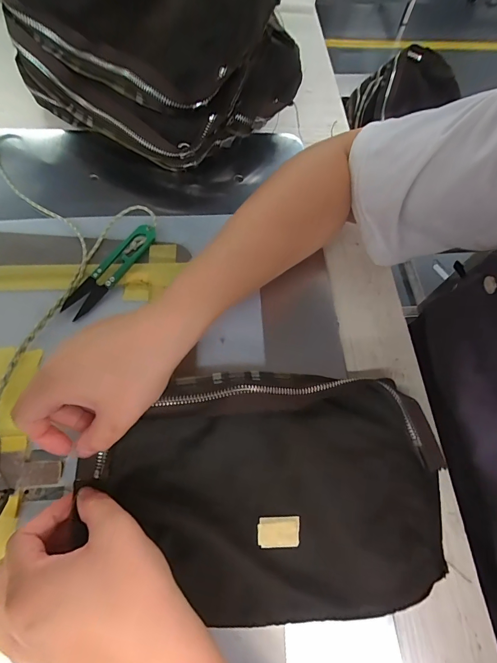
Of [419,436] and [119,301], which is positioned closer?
[419,436]

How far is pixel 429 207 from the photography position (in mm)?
267

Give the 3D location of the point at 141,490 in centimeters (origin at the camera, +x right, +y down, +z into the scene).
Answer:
(-7.4, 11.0, 24.9)

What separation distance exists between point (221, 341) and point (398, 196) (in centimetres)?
18.1

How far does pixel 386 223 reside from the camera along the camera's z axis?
301mm

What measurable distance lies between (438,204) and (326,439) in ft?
0.624

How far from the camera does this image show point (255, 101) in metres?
0.343

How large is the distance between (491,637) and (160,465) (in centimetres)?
25.3

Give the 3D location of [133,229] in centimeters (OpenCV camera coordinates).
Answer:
(-11.0, -9.7, 34.4)

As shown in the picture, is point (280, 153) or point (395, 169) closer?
point (395, 169)

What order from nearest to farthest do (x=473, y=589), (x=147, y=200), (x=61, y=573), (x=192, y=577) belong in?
(x=61, y=573) → (x=192, y=577) → (x=473, y=589) → (x=147, y=200)

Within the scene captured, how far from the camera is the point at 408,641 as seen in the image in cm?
24.0

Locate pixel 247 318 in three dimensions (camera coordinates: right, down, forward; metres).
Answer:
(-0.001, -0.011, 0.309)

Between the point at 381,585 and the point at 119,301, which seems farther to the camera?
the point at 119,301

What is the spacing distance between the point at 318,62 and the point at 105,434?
56.1 cm

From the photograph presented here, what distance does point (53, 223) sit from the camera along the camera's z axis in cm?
33.7

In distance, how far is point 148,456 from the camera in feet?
0.849

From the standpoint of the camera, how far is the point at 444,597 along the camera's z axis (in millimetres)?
245

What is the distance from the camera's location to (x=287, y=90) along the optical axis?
0.419m

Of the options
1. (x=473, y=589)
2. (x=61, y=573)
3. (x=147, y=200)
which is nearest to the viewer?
(x=61, y=573)

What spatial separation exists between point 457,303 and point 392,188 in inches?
3.95

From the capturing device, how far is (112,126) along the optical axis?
0.339m

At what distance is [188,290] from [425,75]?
68.5 centimetres
